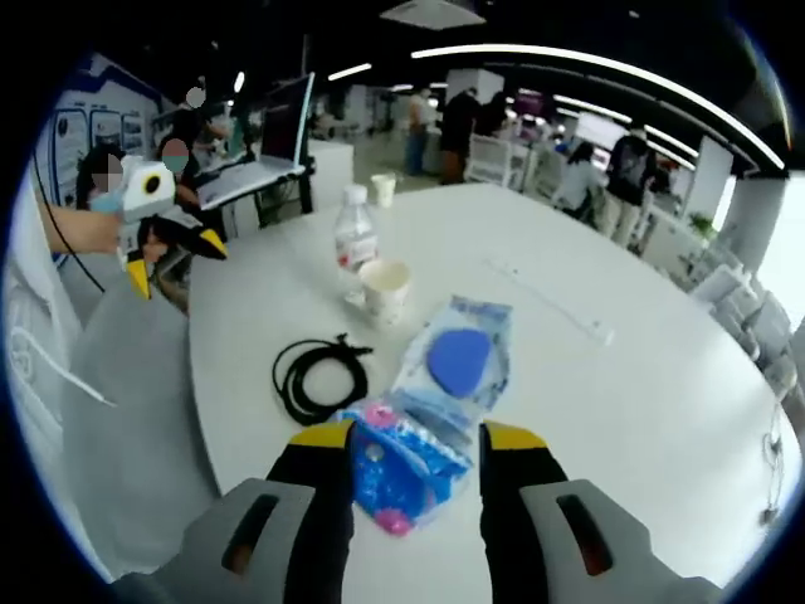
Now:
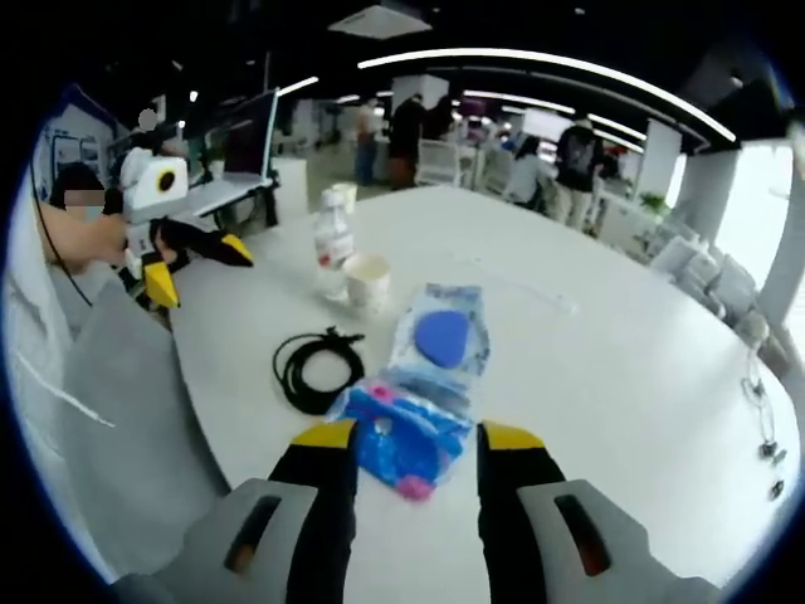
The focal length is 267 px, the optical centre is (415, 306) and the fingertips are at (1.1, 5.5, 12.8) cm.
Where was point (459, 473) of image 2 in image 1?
[446, 513]
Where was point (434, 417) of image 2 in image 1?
[429, 451]
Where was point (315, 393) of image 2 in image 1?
[314, 405]
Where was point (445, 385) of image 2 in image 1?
[448, 419]
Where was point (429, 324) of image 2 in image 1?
[446, 343]
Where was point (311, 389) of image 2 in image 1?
[310, 401]
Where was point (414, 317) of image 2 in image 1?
[431, 334]
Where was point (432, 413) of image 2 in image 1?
[428, 446]
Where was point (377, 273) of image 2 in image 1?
[395, 283]
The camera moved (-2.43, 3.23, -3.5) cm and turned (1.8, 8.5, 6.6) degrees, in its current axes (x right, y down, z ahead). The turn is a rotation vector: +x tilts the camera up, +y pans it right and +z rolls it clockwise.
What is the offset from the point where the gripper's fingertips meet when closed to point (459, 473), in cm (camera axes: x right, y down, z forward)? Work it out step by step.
In image 1: (446, 513)
Lens distortion: too large to triangulate
Depth ~ 23.0 cm
Right of the camera ~ 4.5 cm
Down from the camera ~ 16.8 cm
Offset = (right, down, depth) - fingertips = (4.5, 16.8, 23.0) - (1.1, 5.5, 12.8) = (3.4, 11.3, 10.2) cm
Between the fingers? no
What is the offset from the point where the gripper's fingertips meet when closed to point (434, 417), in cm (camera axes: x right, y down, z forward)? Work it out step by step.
In image 1: (429, 451)
Lens distortion: too large to triangulate
Depth ~ 27.1 cm
Right of the camera ~ 2.0 cm
Down from the camera ~ 11.9 cm
Offset = (right, down, depth) - fingertips = (2.0, 11.9, 27.1) - (1.1, 5.5, 12.8) = (0.9, 6.4, 14.3) cm
Between the fingers? no
